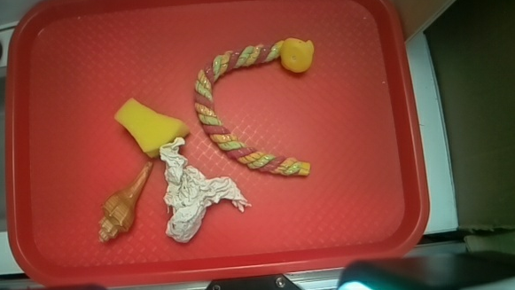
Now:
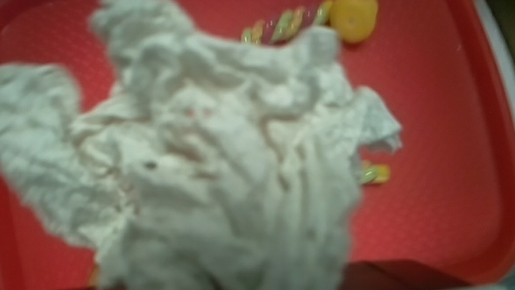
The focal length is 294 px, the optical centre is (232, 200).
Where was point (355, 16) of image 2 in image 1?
[296, 53]
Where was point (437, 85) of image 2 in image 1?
[359, 109]
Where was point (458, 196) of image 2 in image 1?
[367, 193]
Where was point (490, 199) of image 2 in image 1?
[394, 199]
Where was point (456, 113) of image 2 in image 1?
[372, 131]
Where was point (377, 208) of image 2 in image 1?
[302, 195]
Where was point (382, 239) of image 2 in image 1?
[304, 219]
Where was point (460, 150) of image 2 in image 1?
[372, 159]
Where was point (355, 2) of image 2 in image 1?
[296, 43]
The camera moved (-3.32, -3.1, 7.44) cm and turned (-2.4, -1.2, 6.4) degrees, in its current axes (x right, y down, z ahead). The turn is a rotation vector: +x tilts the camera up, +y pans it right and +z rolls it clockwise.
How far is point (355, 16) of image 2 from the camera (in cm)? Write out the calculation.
Same point in image 1: (296, 53)
Lens distortion: too large to triangulate
Depth ≈ 18.6 cm
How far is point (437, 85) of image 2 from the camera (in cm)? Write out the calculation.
Same point in image 1: (359, 109)
Lens distortion: too large to triangulate
Depth ≈ 21.3 cm
